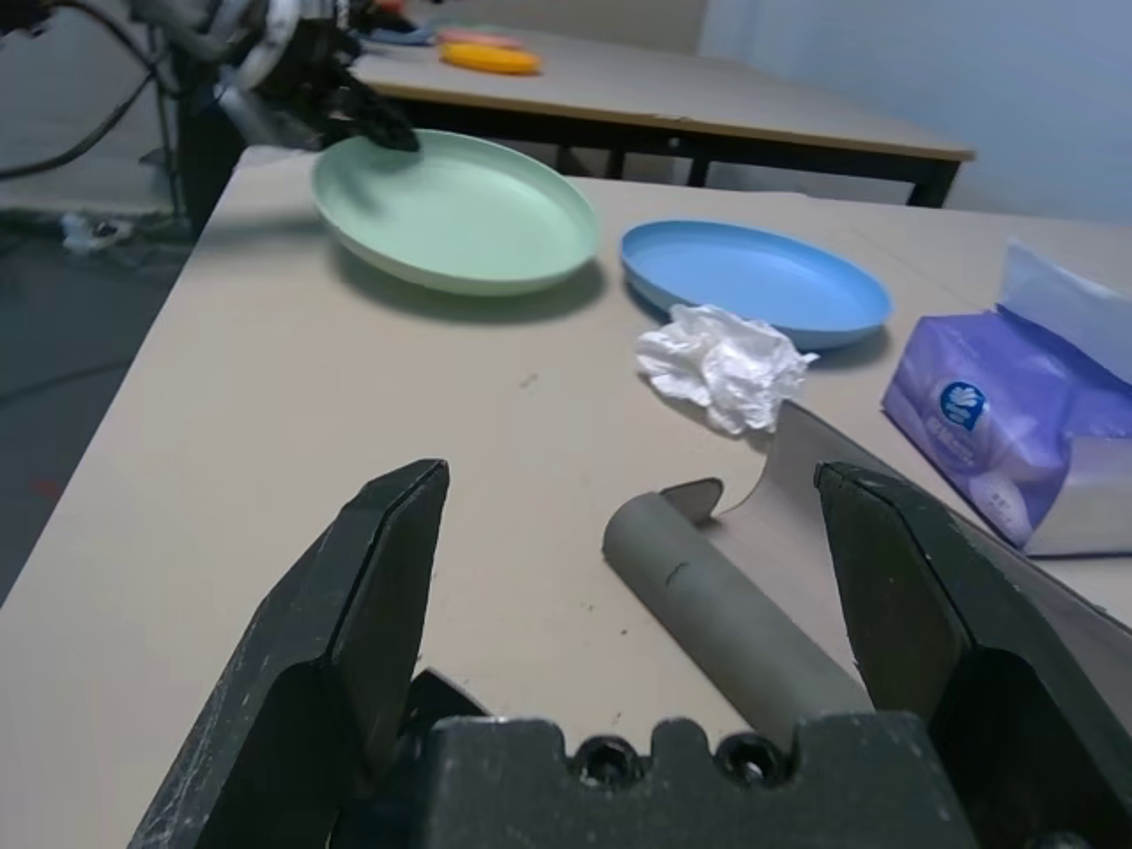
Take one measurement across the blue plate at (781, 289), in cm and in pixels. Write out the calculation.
True size ≈ 18.5 cm
Endpoints: (623, 246), (887, 319)
Apparent size = √((887 − 623)² + (319 − 246)²) = 274 px
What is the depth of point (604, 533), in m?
0.252
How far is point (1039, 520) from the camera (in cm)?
28.8
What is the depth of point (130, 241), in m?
2.184
